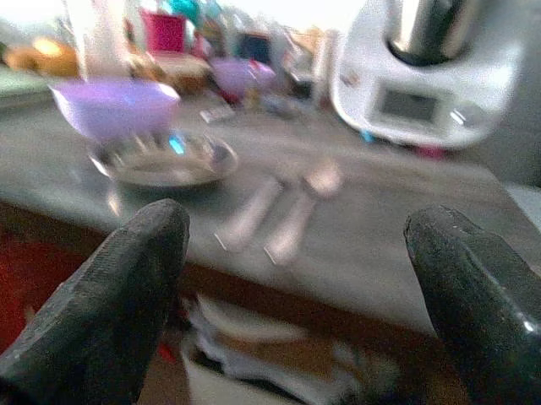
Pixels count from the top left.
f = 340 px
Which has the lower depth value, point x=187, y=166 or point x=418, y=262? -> point x=418, y=262
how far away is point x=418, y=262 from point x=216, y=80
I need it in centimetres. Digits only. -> 70.6
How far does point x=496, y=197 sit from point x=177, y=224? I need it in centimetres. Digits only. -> 45.3
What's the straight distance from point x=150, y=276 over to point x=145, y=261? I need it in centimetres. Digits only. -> 0.4
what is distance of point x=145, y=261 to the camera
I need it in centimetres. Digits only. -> 6.9
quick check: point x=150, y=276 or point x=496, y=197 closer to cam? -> point x=150, y=276
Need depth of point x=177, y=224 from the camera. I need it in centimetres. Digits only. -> 8.9
